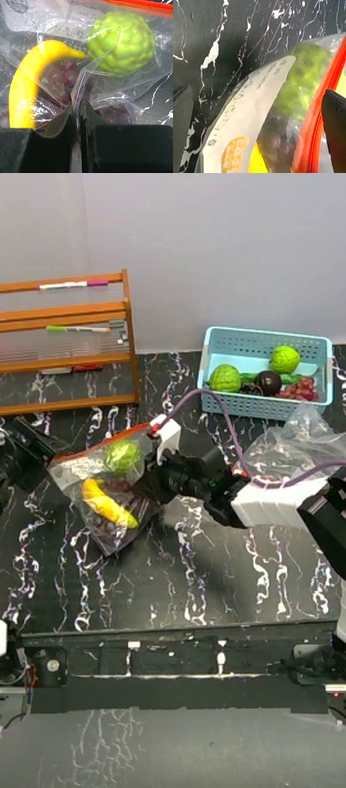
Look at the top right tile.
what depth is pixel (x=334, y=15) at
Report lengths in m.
0.410 meters.
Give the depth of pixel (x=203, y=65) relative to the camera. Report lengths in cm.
24.5 centimeters.
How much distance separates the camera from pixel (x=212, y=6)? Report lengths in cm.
23.6 centimeters.
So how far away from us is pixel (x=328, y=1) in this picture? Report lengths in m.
0.388 meters.
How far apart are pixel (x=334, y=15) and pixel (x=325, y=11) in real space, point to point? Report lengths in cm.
3.0 centimeters.
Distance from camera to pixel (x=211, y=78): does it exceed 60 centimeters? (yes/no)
No.
